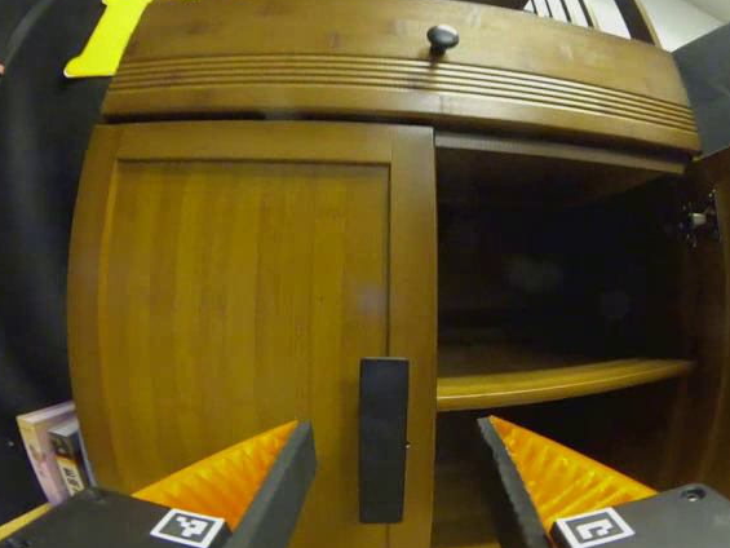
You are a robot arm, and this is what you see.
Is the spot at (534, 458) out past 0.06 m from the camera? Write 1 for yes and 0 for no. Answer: 1
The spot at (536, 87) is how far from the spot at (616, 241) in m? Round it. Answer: Roughly 0.26 m in a straight line.
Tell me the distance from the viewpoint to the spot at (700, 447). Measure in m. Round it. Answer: I'd estimate 0.26 m.
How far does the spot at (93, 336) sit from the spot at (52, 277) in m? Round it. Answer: 0.54 m
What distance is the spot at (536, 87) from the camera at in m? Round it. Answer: I'd say 0.28 m.
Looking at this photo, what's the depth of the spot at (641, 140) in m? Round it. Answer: The camera is 0.28 m from the spot at (641, 140).
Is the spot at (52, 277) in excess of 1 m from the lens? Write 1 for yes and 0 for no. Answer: 0
